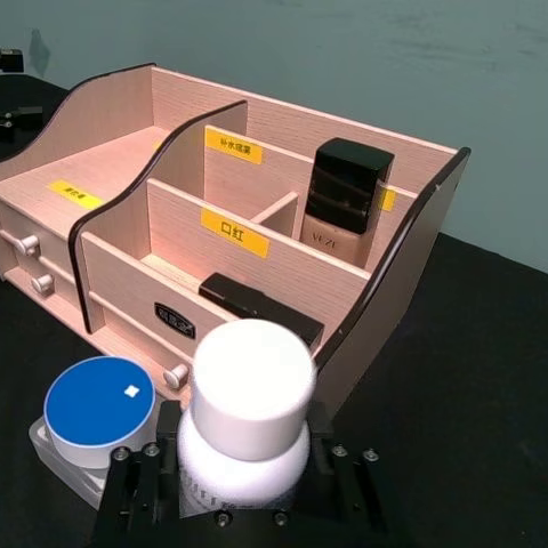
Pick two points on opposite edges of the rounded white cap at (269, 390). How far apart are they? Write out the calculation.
Physical span ≈ 3.1 cm
Opposite edges: (193, 387), (312, 392)
Apparent span = √((312 - 193)² + (392 - 387)²) = 119 px
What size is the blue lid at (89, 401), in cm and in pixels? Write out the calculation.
Physical span ≈ 5.3 cm
Opposite edges: (45, 401), (153, 401)
Apparent span = 153 - 45 = 108 px
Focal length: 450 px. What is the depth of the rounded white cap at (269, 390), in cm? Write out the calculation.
Depth = focal length · physical span / apparent span = 450 · 3.1 / 119 = 11.7 cm
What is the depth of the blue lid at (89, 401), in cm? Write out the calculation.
Depth = focal length · physical span / apparent span = 450 · 5.3 / 108 = 22.1 cm
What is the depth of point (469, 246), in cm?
43.7
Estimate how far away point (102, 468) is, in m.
0.209
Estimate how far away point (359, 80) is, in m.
0.451
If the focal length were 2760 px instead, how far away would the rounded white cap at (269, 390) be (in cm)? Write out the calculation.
Depth = focal length · physical span / apparent span = 2760 · 3.1 / 119 = 71.9 cm
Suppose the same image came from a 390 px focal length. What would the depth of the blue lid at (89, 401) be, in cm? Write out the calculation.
Depth = focal length · physical span / apparent span = 390 · 5.3 / 108 = 19.1 cm
